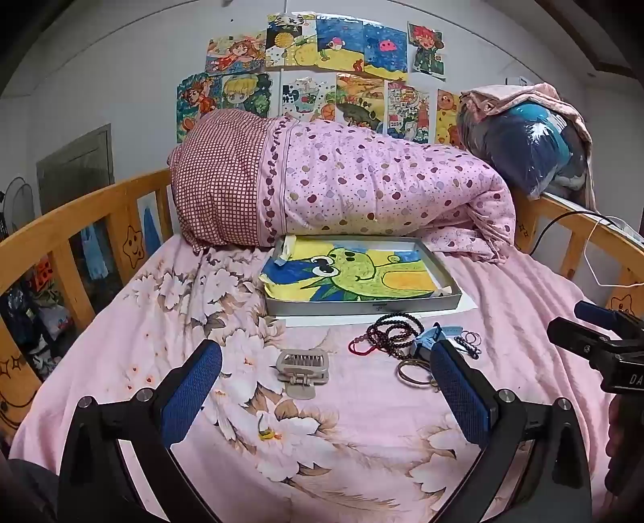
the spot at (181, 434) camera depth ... 6 centimeters
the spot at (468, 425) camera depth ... 6 centimeters
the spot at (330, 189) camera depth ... 52 centimeters
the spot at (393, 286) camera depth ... 48 centimeters
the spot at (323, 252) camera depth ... 58 centimeters
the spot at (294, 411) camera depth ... 24 centimeters
